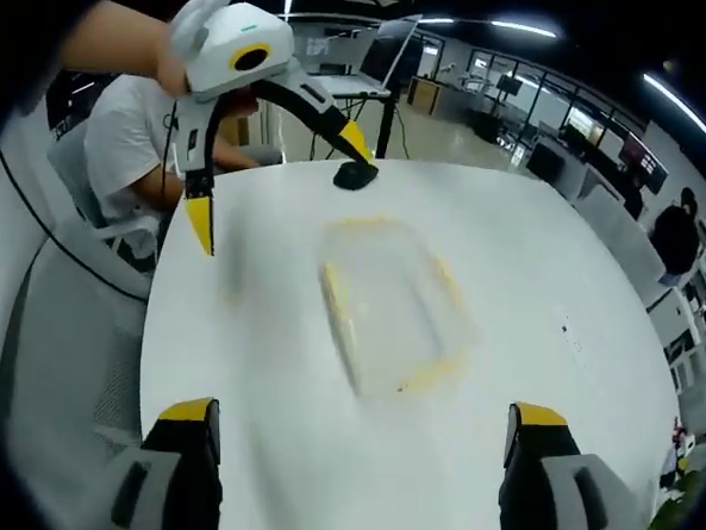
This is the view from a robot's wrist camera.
Along the viewing direction, how far away is the surface at <227, 187> (millimetres)? Return JSON.
Answer: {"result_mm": 432}
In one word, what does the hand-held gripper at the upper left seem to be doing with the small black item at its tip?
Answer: Grasping
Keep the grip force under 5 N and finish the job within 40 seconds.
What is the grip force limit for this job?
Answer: The grip force must stay under 5 N.
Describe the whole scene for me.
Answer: A white table with rounded edges stands in an office-like room with desks, screens and ceiling lights. A clear container with yellow along its edges sits on the table, and a white and black gripper with yellow tips is held over the table near a small black item. A person in a white shirt sits at the left, and two more yellow-tipped jaws show at the bottom of the view.
does the spot seen at <338, 303> sit closer to the lens than the surface at <464, 150> does
Return JSON.
Answer: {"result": true}
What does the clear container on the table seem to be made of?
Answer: It seems to be made of see-through plastic.
